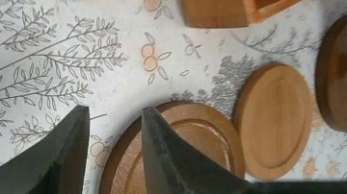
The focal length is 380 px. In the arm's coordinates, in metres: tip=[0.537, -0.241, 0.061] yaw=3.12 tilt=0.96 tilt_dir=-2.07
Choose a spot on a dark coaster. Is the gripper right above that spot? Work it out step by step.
Dark coaster: at (212, 132)
Spot straight below the gripper: (59, 97)
Offset right in the image: about 0.101 m
Offset up in the image: about -0.030 m
Image right, in the arm's axes = (cos(yaw), sin(yaw)) = (cos(3.12), sin(3.12)) = (-1.000, 0.022)
Image up, in the arm's axes = (-sin(yaw), cos(yaw)) = (-0.022, -1.000)
Move = offset right * image right + offset up * image up = 0.101 * (-1.000, 0.022) + (-0.030) * (-0.022, -1.000) = (-0.100, 0.032) m
New position = tip + move = (0.537, -0.241) + (-0.100, 0.032) = (0.437, -0.209) m
Distance to move = sqrt((-0.100)^2 + 0.032^2) = 0.105 m
Lined up (within 0.02 m)? 0.105 >= 0.02, so no
